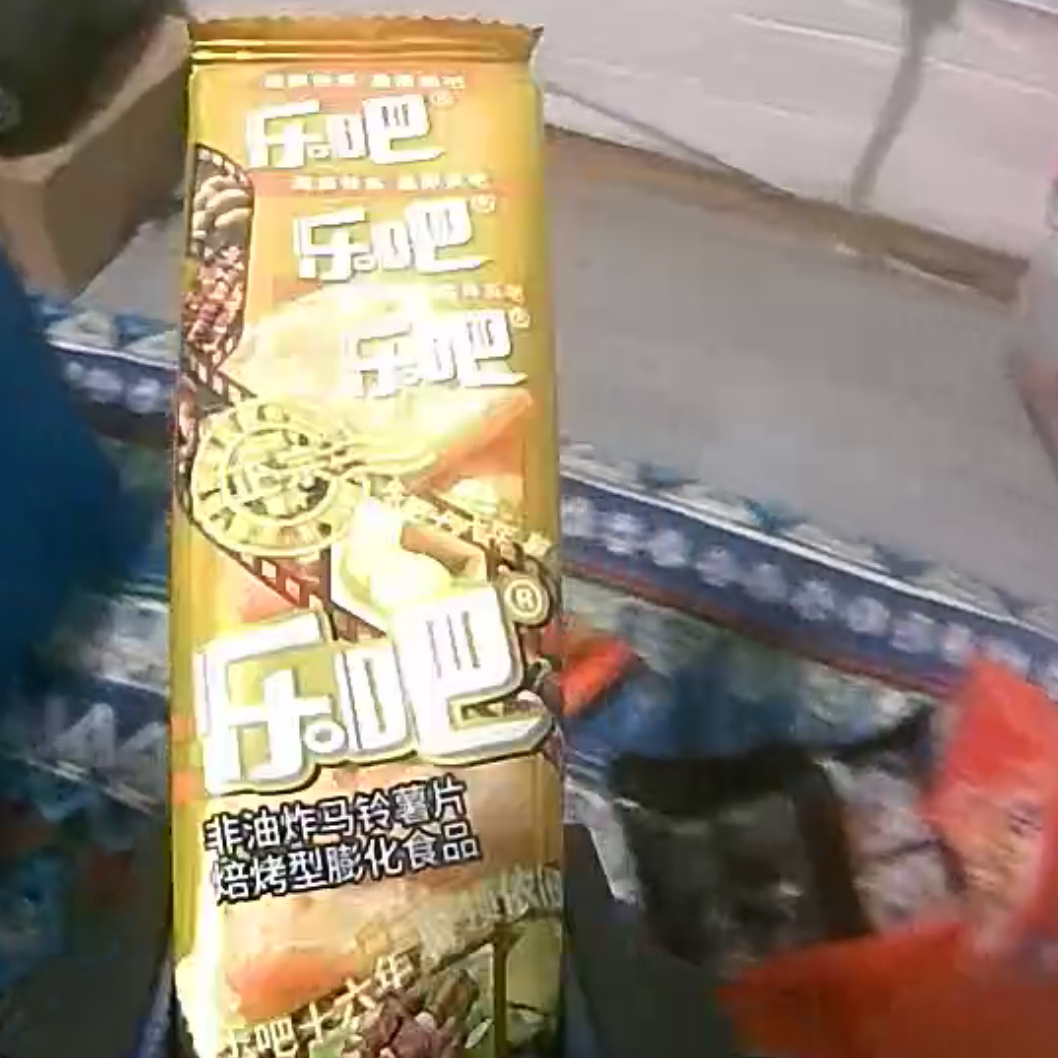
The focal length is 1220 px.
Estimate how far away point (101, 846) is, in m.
0.29
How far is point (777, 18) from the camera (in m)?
0.75
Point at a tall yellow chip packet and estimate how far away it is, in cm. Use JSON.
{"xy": [391, 692], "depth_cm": 10.2}
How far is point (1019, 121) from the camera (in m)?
0.71
